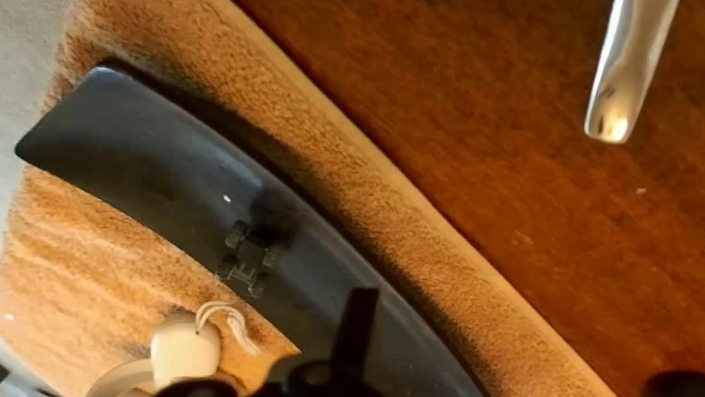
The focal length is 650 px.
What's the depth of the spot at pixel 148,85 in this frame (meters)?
About 0.237 m.

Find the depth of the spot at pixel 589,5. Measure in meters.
It's 0.185 m away.

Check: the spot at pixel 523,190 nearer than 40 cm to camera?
yes

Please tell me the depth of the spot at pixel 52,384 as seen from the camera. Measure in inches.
Maybe 27.6 in.

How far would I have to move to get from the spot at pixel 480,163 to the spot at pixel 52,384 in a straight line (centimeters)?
Just about 61.2 cm.

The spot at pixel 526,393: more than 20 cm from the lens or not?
yes

